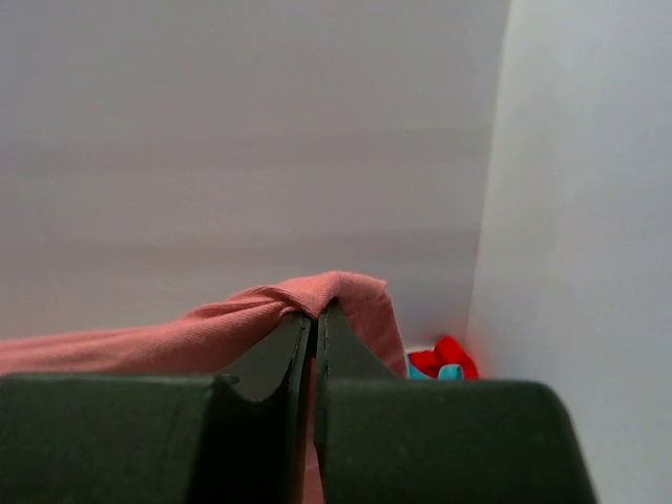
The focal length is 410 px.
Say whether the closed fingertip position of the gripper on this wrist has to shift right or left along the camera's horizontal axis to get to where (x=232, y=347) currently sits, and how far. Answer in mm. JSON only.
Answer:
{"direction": "left", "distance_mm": 26}

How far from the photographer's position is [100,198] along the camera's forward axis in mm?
715

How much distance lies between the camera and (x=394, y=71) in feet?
2.107

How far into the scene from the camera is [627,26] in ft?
1.268

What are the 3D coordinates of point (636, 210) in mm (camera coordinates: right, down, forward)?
(283, -45, 383)

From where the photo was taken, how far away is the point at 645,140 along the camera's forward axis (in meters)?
0.370

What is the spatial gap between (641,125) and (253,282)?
638 mm

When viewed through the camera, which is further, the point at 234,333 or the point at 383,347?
the point at 383,347

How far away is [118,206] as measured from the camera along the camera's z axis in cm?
72.2

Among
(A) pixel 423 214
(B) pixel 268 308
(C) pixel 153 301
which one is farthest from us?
(C) pixel 153 301

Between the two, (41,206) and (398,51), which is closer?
(398,51)

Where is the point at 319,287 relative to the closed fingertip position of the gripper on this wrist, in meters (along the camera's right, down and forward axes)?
(0.001, -0.007, -0.018)

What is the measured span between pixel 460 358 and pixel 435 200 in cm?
31.7

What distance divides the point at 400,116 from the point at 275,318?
616mm

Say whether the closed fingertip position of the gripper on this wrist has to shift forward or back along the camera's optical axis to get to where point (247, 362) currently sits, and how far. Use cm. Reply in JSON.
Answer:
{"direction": "back", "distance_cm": 6.6}

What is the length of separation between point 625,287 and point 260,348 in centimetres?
43.2

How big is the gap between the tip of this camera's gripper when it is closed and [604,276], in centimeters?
40.5

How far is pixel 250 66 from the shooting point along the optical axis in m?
0.632

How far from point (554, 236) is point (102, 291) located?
0.790 meters

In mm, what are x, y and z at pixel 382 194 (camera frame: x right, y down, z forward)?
(82, -113, 733)

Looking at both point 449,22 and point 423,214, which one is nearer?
point 449,22

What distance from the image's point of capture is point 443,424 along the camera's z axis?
0.032m

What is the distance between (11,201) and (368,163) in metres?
0.626

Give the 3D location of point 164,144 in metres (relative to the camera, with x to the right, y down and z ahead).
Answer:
(-0.286, -0.189, 0.679)

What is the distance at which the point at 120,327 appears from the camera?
2.732 ft

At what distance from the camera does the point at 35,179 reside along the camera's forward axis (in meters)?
0.695

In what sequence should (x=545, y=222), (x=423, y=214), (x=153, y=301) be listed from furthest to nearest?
1. (x=153, y=301)
2. (x=423, y=214)
3. (x=545, y=222)
